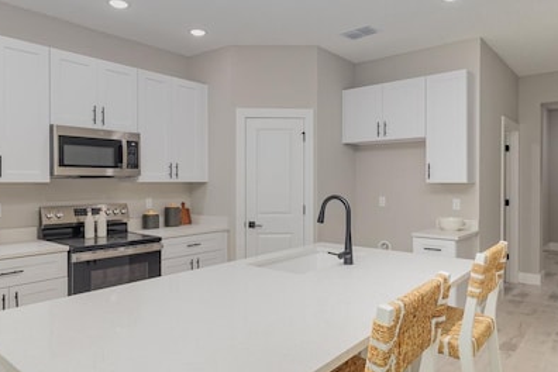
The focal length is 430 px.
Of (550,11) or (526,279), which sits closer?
(550,11)

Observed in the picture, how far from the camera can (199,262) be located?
4055 millimetres

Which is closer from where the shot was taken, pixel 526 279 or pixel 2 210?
pixel 2 210

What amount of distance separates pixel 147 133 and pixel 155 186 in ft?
2.22

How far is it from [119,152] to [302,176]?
5.83ft

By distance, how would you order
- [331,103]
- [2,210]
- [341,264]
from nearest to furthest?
[341,264], [2,210], [331,103]

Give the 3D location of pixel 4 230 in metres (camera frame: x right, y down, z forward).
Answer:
(-2.13, 0.35, 3.31)

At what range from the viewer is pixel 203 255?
4.10 meters

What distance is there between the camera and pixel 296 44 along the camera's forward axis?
4.34m

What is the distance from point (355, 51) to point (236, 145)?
1.64 m

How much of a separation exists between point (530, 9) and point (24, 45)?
3.91 metres

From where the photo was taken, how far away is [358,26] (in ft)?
12.7

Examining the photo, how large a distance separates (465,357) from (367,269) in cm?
60

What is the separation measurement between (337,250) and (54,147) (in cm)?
229

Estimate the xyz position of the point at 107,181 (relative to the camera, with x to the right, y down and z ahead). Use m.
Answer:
(-1.61, -0.05, 4.01)

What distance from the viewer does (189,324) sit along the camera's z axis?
1356mm

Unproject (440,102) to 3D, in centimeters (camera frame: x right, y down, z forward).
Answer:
(155, -80, 417)

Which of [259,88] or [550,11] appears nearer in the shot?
[550,11]

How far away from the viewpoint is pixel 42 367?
3.45 ft

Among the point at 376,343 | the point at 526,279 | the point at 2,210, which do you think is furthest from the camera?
the point at 526,279

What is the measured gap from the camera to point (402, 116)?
4.40 meters

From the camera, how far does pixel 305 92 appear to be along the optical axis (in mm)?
4411

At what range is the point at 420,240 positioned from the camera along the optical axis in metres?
4.00
